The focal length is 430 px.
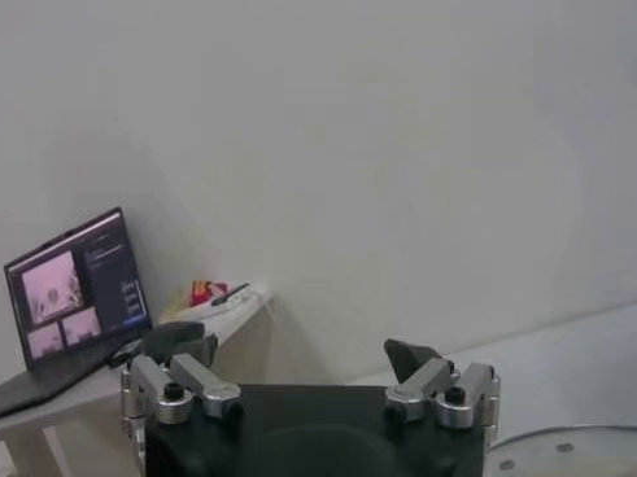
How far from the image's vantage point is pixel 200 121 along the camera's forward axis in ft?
2.43

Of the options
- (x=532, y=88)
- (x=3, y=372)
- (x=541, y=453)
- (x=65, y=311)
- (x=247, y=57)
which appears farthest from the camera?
(x=3, y=372)

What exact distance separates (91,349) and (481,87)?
2.599 feet

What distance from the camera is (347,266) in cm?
72.2

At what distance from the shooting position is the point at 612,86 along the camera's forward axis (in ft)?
1.93

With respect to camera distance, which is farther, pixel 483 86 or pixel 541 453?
pixel 483 86

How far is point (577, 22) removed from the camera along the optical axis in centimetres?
58.6

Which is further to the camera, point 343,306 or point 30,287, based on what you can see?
point 30,287

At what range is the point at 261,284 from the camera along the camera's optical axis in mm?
765

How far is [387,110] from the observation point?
66.4cm

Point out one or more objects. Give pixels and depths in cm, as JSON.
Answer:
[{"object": "laptop", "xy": [77, 290], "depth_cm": 82.4}]

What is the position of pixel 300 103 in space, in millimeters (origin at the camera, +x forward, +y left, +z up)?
(694, 31, 220)

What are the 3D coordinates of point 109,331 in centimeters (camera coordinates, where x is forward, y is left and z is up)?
(80.3, 41.0, -18.1)

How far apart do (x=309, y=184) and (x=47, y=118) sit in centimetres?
56.4

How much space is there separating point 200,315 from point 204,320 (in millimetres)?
25

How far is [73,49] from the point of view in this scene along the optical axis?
779mm

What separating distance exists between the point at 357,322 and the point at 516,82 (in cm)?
43.4

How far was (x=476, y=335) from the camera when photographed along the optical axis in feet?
2.26
